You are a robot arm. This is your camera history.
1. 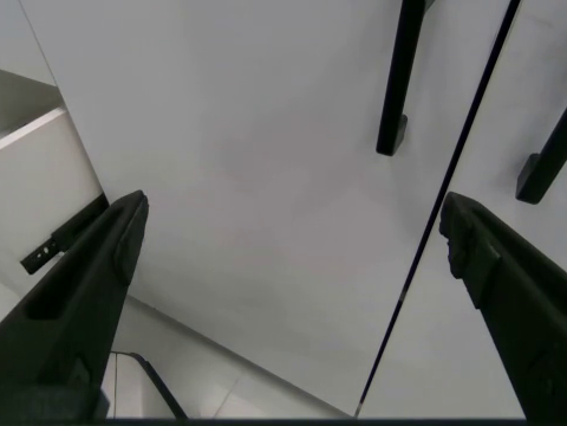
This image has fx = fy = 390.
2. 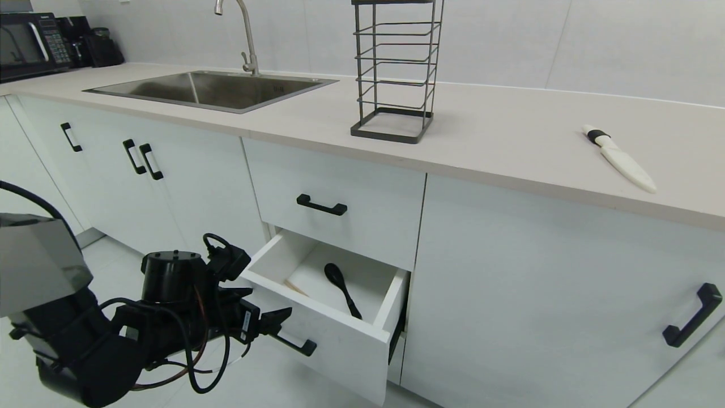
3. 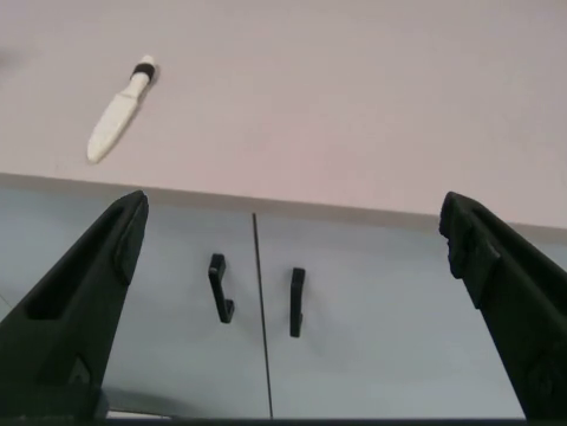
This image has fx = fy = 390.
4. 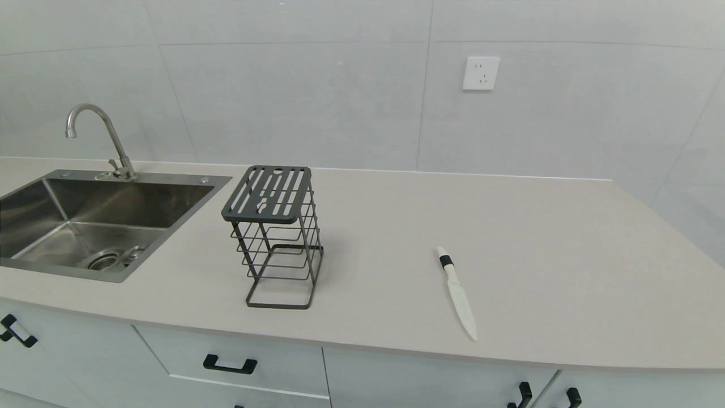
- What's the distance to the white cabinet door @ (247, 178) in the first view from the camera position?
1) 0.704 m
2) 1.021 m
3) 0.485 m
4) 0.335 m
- 4
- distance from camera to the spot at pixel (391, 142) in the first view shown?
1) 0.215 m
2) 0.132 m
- 1
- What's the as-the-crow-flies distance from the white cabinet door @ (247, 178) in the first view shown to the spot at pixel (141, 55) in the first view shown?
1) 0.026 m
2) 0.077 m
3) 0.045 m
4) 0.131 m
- 4
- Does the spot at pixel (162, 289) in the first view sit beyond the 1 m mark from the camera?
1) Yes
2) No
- 2
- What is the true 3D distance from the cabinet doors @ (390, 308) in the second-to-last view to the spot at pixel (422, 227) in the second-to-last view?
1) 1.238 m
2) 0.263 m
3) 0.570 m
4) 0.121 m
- 4
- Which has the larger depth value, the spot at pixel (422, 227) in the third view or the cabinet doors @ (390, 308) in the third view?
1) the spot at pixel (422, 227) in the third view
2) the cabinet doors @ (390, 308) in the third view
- 2
